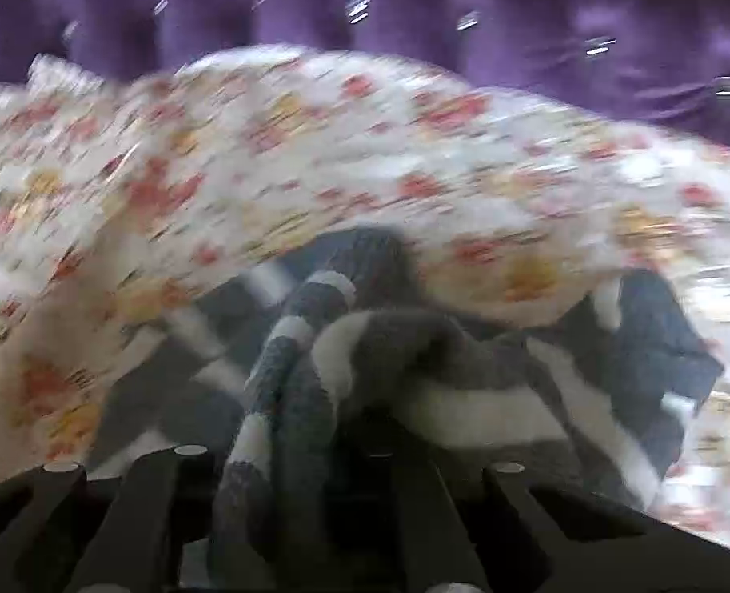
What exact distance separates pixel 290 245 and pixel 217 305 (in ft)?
0.170

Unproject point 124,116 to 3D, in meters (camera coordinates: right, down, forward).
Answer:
(-0.171, -0.131, 0.392)

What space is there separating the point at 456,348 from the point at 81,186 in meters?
0.299

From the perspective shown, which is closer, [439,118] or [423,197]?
[423,197]

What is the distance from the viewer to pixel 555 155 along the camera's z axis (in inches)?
13.47

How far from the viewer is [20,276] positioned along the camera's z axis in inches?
11.24

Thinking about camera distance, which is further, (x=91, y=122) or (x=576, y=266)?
(x=91, y=122)

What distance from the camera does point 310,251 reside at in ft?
0.863

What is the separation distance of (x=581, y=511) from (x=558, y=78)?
359 millimetres

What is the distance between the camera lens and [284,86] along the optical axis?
1.354 feet

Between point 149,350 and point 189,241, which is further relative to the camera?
point 189,241

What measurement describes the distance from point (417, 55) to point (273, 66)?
11.2 cm

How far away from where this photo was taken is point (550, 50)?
1.206 ft

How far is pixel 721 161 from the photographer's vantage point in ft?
1.061

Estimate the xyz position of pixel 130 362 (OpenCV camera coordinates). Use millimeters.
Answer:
(-93, 27, 225)

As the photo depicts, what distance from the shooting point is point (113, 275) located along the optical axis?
0.281 meters

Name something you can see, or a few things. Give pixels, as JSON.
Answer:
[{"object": "bunched striped garment", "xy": [317, 354]}]

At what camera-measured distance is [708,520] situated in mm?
186
